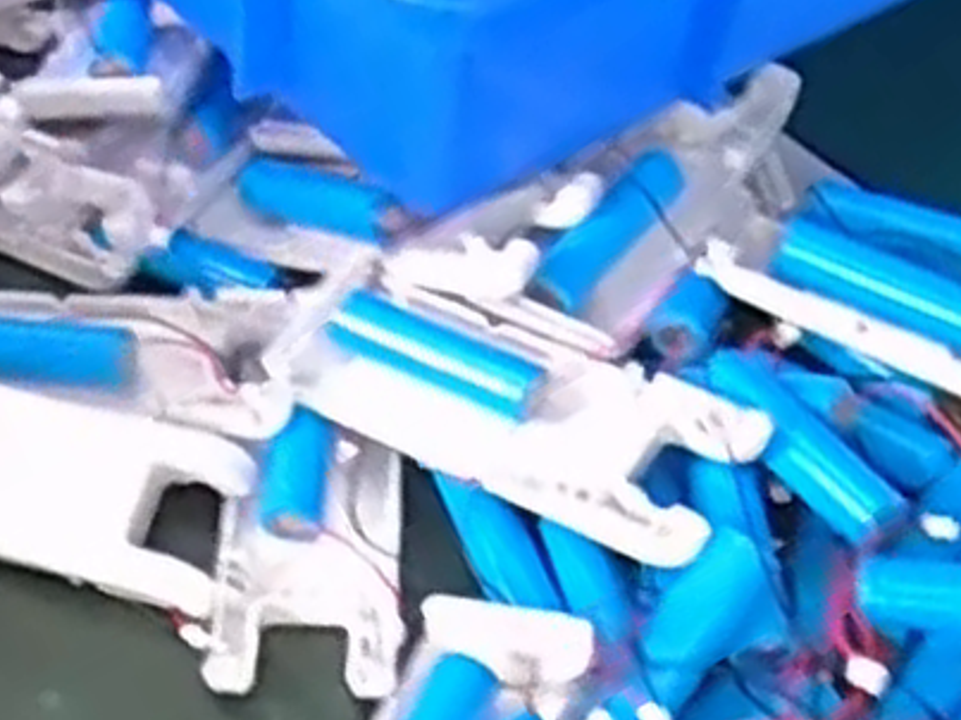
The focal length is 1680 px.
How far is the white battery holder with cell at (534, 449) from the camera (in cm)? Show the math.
Endpoints: (269, 345), (711, 528)
Actual size ≈ 10.6 cm
Size in the image = √((711 − 269)² + (528 − 345)²) = 478 px
Depth = focal length × actual size ÷ size in the image = 1680 × 10.6 ÷ 478 = 37.3 cm
